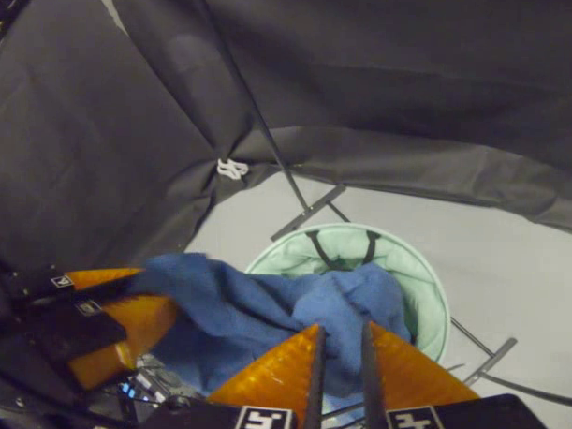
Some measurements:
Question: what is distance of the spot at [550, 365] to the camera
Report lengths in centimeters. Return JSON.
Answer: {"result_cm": 47.7}

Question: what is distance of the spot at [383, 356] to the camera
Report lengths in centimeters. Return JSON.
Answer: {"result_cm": 11.5}

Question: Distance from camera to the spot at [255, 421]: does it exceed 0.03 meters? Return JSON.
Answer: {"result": true}

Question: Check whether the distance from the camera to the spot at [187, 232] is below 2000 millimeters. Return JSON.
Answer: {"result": true}

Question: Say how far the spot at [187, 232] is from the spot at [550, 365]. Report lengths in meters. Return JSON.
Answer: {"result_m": 1.441}

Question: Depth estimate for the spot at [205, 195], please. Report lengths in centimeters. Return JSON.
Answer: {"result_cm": 119.1}

